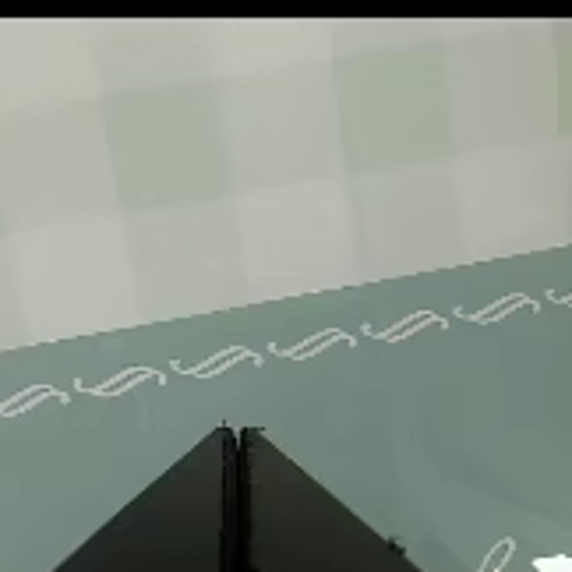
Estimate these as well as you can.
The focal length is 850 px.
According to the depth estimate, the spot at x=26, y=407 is 29.1cm from the camera.
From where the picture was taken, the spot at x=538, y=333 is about 31.8cm away.
